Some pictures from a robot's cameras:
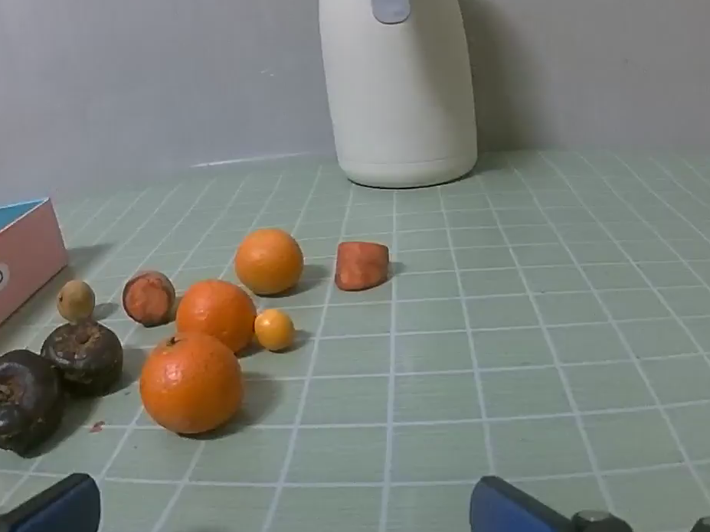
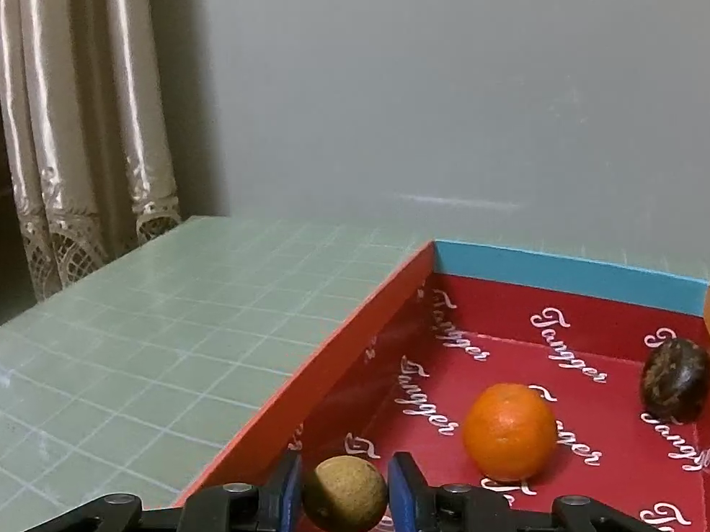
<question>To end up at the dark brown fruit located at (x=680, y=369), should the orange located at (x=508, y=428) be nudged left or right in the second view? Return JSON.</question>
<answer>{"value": "right"}</answer>
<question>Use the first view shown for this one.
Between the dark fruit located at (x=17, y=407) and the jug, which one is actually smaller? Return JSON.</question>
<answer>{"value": "dark fruit"}</answer>
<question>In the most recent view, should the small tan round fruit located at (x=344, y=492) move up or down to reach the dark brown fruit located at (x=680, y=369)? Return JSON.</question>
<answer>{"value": "up"}</answer>
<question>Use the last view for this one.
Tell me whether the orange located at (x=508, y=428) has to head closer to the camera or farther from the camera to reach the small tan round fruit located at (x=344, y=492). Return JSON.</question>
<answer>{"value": "closer"}</answer>
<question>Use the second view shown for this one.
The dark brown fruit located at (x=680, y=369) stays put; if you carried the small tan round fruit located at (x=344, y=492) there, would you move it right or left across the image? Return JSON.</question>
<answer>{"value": "right"}</answer>
